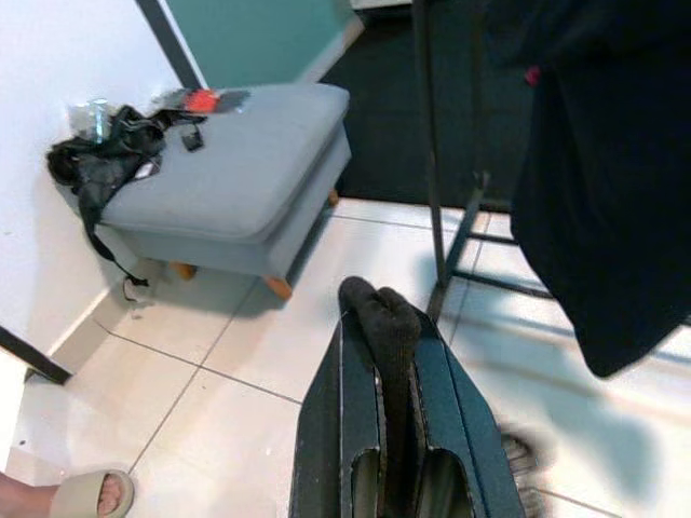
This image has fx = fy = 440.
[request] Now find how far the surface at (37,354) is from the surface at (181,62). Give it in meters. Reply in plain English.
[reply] As the crow flies, the surface at (181,62) to the surface at (37,354) is 0.883 meters.
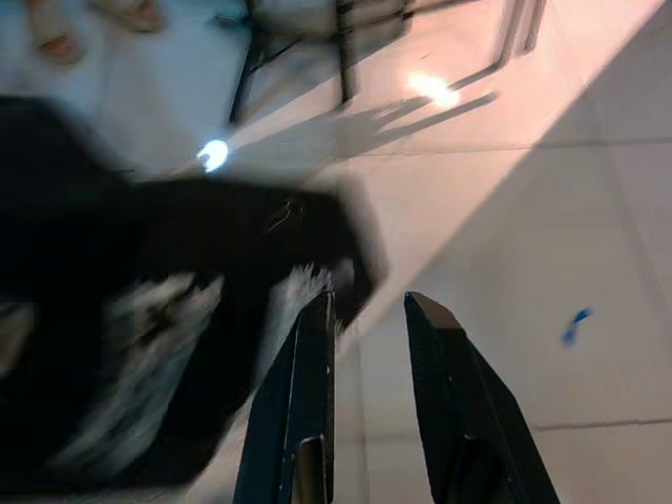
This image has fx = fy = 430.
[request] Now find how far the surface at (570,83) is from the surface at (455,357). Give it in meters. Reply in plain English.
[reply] As the crow flies, the surface at (455,357) to the surface at (570,83) is 1.169 meters.
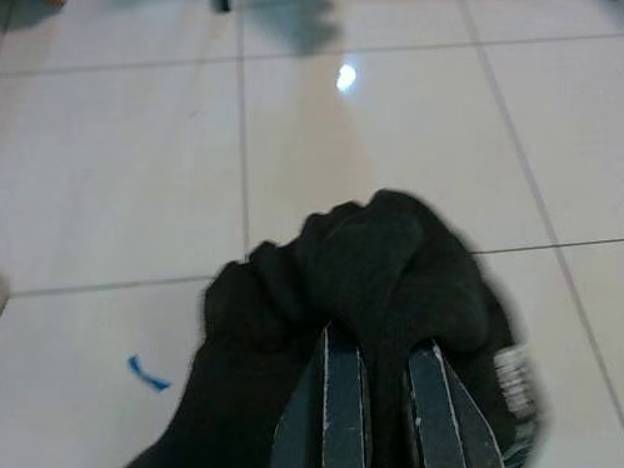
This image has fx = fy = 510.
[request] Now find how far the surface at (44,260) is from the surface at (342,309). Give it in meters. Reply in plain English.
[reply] As the crow flies, the surface at (342,309) to the surface at (44,260) is 0.963 meters.
